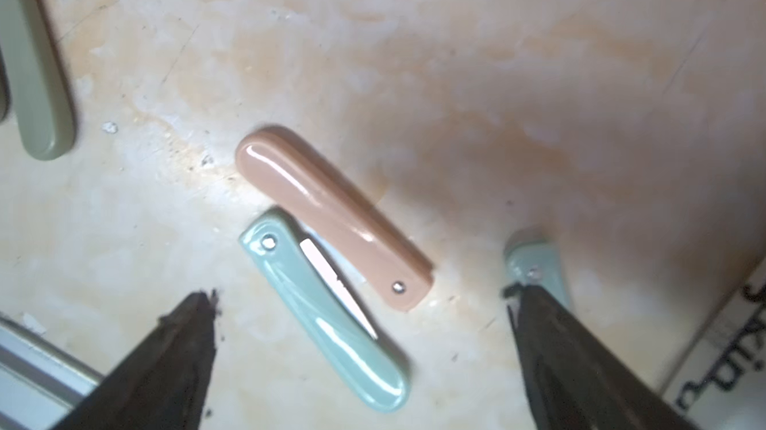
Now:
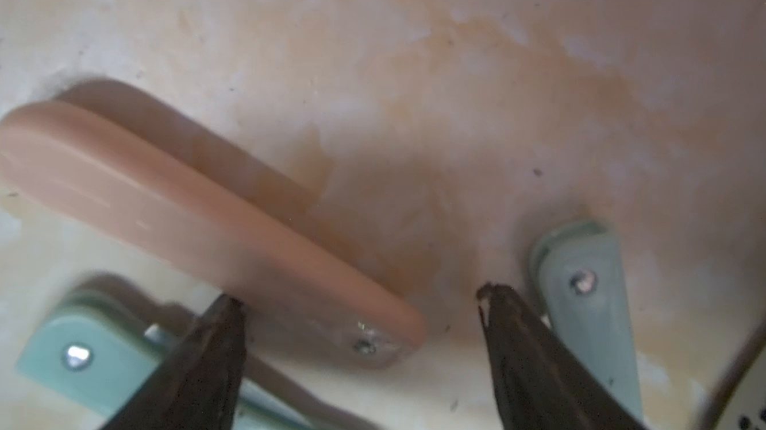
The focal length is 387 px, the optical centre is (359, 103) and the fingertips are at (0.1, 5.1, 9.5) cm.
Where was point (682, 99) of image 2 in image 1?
[604, 168]
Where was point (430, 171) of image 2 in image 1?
[443, 194]
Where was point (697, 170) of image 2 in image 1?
[620, 215]
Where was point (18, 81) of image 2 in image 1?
[245, 123]
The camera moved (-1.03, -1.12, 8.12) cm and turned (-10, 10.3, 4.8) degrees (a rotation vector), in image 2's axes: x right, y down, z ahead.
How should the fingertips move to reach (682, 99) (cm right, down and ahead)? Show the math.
Match in image 1: (604, 168)
Lens distortion: small
With the camera's turn undone = (604, 168) rotated by (10, -10.3, -4.8) degrees = (515, 81)
Disparity in x = 515 - 682 = -167 px
Pixels from centre = 515 - 359 = 156 px
Depth = (focal length * move right - pixels from centre * move ahead) / disparity = (387 * (-1.03) - 156 * 8.12) / (-167) = (-398.61 - 1266.72) / (-167) = -1665.33 / (-167) = 10.0 cm
Right of the camera = (x - centre x) * depth / focal length = (682 - 359) * 10.0 / 387 = 8.3 cm
Down from the camera = (y - centre y) * depth / focal length = (99 - 103) * 10.0 / 387 = -0.1 cm
Offset = (right, down, depth) - fingertips = (8.3, -0.1, 10.0) - (0.1, 5.1, 9.5) = (8.2, -5.2, 0.5) cm
Between the fingers? no
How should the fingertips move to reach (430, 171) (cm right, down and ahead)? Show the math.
Match in image 1: (443, 194)
Lens distortion: small
With the camera's turn undone = (443, 194) rotated by (10, -10.3, -4.8) degrees = (375, 119)
Disparity in x = 375 - 430 = -55 px
Pixels from centre = 375 - 359 = 16 px
Depth = (focal length * move right - pixels from centre * move ahead) / disparity = (387 * (-1.03) - 16 * 8.12) / (-55) = (-398.61 - 129.92) / (-55) = -528.53 / (-55) = 9.6 cm
Right of the camera = (x - centre x) * depth / focal length = (430 - 359) * 9.6 / 387 = 1.8 cm
Down from the camera = (y - centre y) * depth / focal length = (171 - 103) * 9.6 / 387 = 1.7 cm
Offset = (right, down, depth) - fingertips = (1.8, 1.7, 9.6) - (0.1, 5.1, 9.5) = (1.7, -3.4, 0.1) cm
Between the fingers? no
